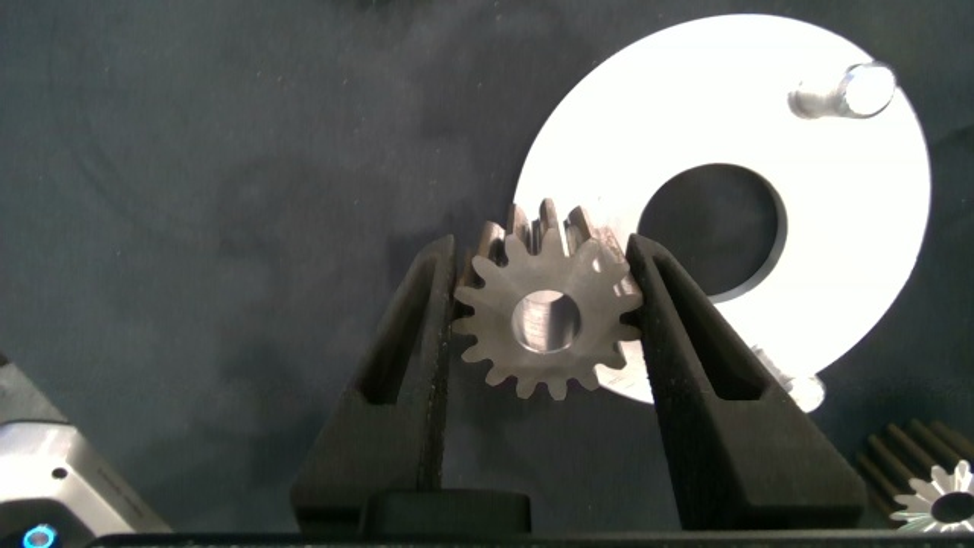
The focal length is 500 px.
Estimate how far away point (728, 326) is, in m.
0.089
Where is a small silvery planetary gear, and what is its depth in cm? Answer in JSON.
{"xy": [580, 289], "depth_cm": 10.4}
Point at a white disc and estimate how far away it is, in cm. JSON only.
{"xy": [677, 107], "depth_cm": 15.8}
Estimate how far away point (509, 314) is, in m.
0.106
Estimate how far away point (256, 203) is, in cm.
19.0
